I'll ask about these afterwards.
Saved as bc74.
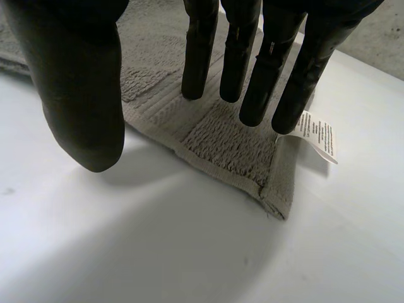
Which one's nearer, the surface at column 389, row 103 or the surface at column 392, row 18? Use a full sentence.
Of the surface at column 392, row 18 and the surface at column 389, row 103, the one nearer the lens is the surface at column 389, row 103.

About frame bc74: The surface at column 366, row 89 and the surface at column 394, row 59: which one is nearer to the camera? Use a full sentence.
From the camera's viewpoint, the closer of the surface at column 366, row 89 and the surface at column 394, row 59 is the surface at column 366, row 89.

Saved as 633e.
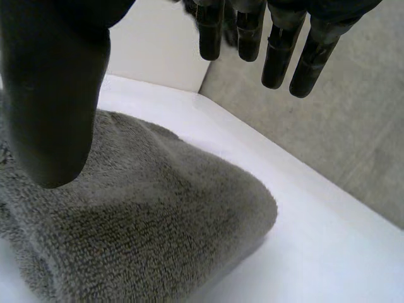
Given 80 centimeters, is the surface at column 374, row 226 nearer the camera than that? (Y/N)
Y

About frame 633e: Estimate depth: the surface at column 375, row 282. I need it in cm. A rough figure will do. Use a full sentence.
Looking through the camera, the surface at column 375, row 282 is about 32 centimeters away.

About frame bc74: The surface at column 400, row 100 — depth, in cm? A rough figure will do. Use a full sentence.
In camera coordinates, the surface at column 400, row 100 has a depth of 42 centimeters.

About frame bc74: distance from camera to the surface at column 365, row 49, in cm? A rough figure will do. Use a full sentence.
In camera coordinates, the surface at column 365, row 49 has a depth of 54 centimeters.

